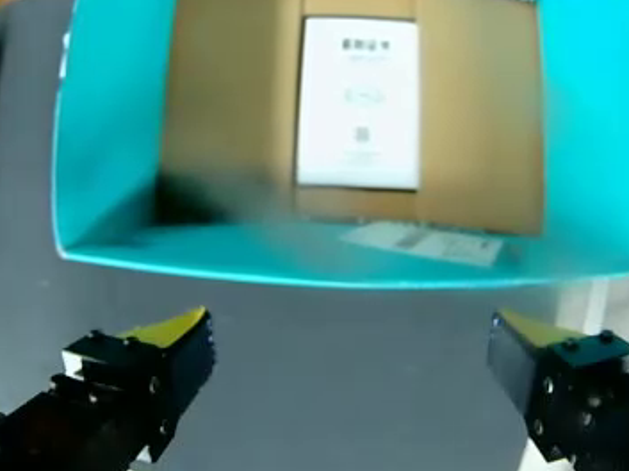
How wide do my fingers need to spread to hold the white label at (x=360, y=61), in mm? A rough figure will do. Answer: approx. 112 mm
